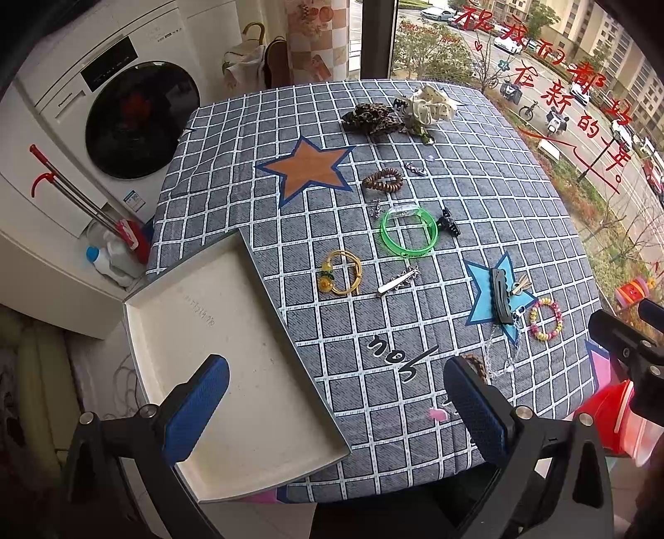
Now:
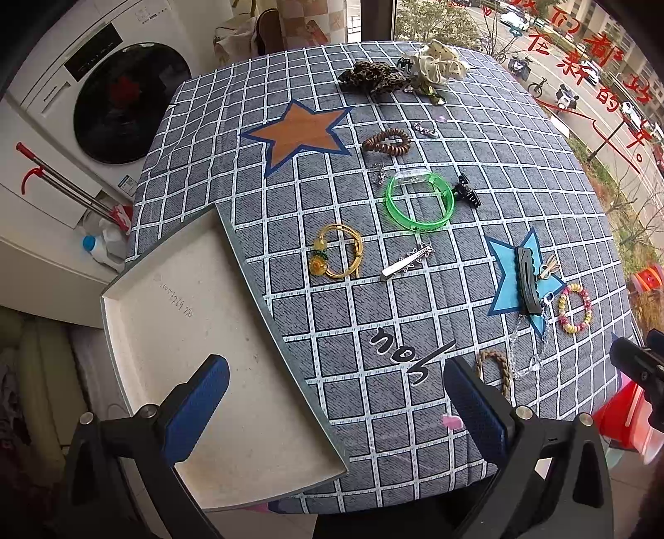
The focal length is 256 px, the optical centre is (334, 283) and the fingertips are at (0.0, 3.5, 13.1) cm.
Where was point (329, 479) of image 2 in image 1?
[333, 462]
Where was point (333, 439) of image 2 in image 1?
[339, 428]
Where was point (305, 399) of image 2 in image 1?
[318, 394]
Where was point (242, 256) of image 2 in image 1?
[261, 274]
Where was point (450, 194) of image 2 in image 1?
[434, 226]
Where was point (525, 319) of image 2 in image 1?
[498, 328]
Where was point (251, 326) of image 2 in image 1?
[268, 333]
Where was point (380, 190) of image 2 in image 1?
[376, 222]
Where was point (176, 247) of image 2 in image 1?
[201, 263]
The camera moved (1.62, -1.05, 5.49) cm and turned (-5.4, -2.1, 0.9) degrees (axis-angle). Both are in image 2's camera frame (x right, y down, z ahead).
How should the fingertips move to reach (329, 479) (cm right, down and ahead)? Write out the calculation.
Match in image 1: (333, 462)
Lens distortion: too large to triangulate
Depth by eye ≈ 17.3 cm
Right of the camera ≈ -0.4 cm
Down from the camera ≈ 16.9 cm
From the fingertips = (right, down, depth) − fingertips = (-0.4, 16.9, 17.3) − (0.0, 3.5, 13.1) = (-0.4, 13.4, 4.2) cm
Between the fingers? no
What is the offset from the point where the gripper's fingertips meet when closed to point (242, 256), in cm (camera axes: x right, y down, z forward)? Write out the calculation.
Match in image 1: (261, 274)
Lens distortion: too large to triangulate
Depth by eye ≈ 24.6 cm
Right of the camera ≈ -9.4 cm
Down from the camera ≈ -2.7 cm
From the fingertips = (right, down, depth) − fingertips = (-9.4, -2.7, 24.6) − (0.0, 3.5, 13.1) = (-9.4, -6.2, 11.5) cm
Between the fingers? no
